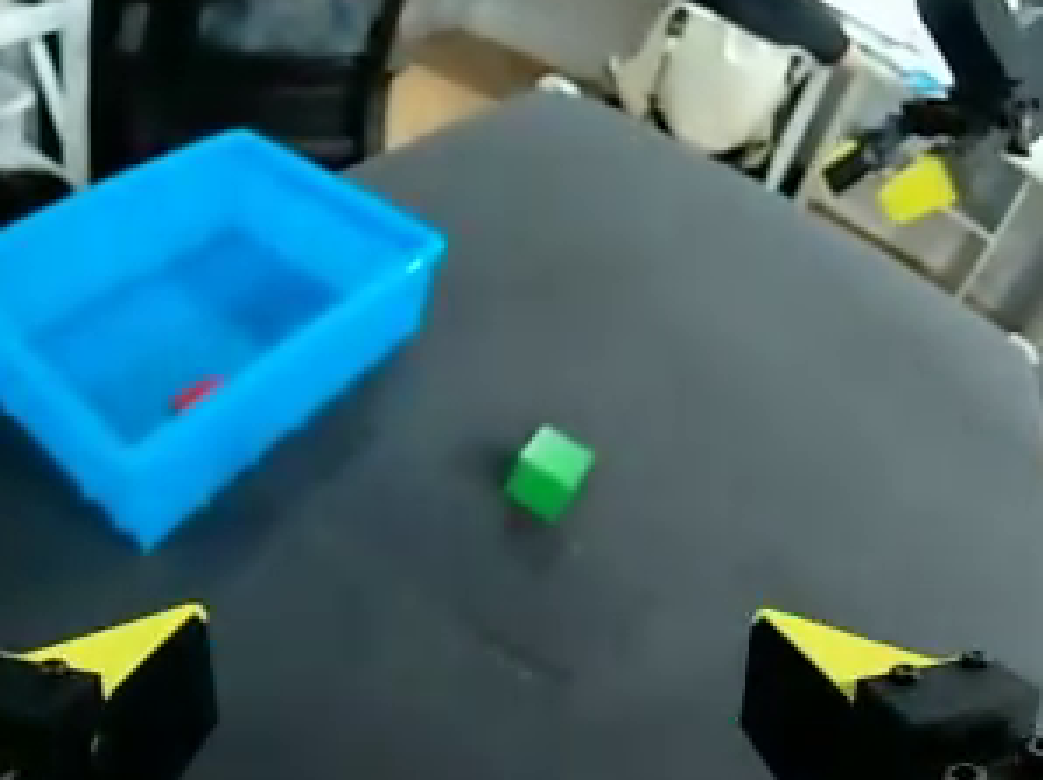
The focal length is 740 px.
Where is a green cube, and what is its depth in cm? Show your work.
Location: (551, 477)
Endpoints: (530, 512), (567, 437)
Size in pixels = √((567 - 530)² + (512 - 437)²) = 84 px
Actual size ≈ 4.3 cm
Distance from the camera = focal length × actual size / size in pixels = 740 × 4.3 / 84 = 37.9 cm
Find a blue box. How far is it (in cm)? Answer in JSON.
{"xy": [106, 449], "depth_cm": 25.0}
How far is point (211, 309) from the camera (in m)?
0.421
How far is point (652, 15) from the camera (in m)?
2.862
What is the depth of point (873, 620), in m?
0.367
